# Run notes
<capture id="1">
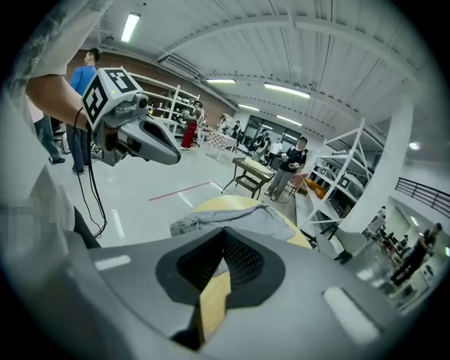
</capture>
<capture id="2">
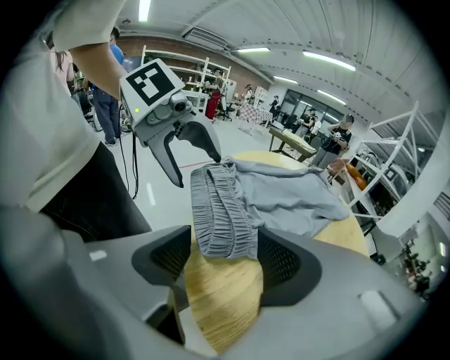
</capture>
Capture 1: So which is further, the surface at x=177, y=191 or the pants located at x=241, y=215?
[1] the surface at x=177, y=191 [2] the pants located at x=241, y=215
1
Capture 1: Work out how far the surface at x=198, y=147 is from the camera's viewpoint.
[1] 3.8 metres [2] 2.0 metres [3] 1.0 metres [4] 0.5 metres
1
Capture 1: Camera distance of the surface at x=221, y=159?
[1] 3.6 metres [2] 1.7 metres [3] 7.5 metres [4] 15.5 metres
1
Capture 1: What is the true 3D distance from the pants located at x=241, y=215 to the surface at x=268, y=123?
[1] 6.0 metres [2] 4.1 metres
1
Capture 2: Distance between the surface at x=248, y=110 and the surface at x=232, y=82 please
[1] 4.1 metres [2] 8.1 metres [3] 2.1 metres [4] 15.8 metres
3
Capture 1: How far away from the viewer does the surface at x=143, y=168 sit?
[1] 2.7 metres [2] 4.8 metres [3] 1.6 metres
3
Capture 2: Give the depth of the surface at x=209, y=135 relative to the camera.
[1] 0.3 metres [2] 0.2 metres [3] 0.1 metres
2
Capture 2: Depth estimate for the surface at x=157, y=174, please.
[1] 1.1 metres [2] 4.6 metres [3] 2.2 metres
1
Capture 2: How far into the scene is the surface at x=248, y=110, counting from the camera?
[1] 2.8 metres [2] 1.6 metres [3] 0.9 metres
1
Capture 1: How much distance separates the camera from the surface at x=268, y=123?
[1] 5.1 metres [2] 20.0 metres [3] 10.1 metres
1
